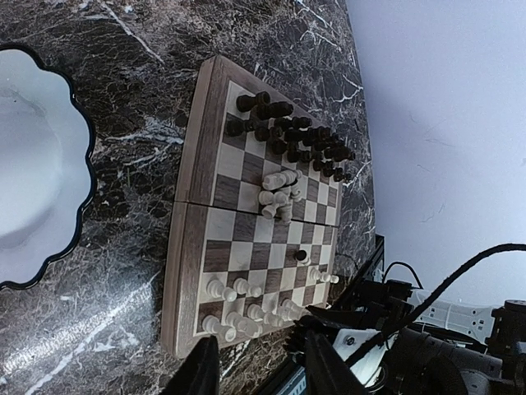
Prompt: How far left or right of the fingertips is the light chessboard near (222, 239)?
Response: Maybe 34 mm left.

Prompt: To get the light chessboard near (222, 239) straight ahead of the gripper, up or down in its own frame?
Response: The gripper should go down.

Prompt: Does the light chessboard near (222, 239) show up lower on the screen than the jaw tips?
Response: No.

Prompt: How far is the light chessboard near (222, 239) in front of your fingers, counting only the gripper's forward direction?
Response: Around 158 mm to go.

